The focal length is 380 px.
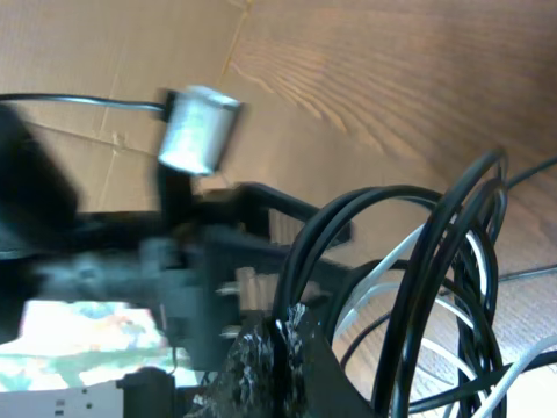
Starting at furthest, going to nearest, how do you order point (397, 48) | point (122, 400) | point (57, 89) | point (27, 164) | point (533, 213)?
point (57, 89)
point (122, 400)
point (397, 48)
point (533, 213)
point (27, 164)

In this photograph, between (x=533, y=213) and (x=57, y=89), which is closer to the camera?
(x=533, y=213)

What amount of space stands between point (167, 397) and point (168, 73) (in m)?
0.67

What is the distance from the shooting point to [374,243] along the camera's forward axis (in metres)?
0.38

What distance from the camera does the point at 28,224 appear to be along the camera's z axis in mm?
175

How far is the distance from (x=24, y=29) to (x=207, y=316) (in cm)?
83.1

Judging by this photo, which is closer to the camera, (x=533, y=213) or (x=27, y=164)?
(x=27, y=164)

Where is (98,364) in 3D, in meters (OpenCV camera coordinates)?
(-0.554, 0.476, 1.144)

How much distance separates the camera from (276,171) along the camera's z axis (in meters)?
0.57

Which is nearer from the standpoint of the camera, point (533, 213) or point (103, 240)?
point (103, 240)

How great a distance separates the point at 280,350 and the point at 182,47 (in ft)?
2.89

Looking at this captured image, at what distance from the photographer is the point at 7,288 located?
202 mm

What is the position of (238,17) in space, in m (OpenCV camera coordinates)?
(-0.091, -0.433, 0.847)

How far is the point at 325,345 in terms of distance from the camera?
7.3 cm

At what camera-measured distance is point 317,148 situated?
19.57 inches

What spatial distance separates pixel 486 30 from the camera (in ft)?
1.05

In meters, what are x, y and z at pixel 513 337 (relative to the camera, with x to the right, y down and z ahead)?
(0.161, 0.088, 0.259)

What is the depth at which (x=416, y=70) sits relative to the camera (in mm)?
378

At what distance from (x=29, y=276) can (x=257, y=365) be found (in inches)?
7.57

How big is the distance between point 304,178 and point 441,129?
0.21 meters

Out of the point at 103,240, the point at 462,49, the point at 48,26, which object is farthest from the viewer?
the point at 48,26

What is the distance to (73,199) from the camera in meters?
0.19

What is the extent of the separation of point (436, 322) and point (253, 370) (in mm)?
284
